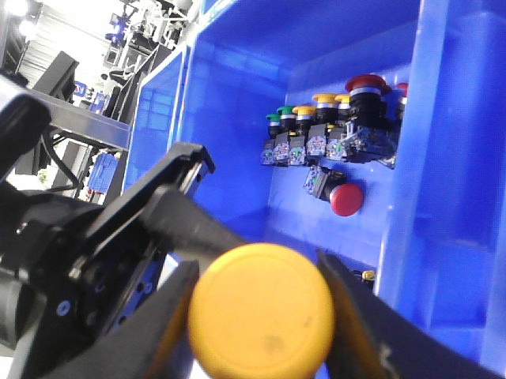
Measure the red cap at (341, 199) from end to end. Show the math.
Real size ~ 3.5 cm
Edges: (330, 199), (363, 199)
Apparent size = 363 - 330 = 33 px
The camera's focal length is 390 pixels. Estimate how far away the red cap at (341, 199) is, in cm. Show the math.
Distance = focal length * real size / apparent size = 390 * 3.5 / 33 = 41.4 cm
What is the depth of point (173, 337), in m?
0.09
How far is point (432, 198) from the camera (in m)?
0.17
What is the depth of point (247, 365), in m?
0.08
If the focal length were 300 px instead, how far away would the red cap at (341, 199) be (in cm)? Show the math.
Distance = focal length * real size / apparent size = 300 * 3.5 / 33 = 31.8 cm
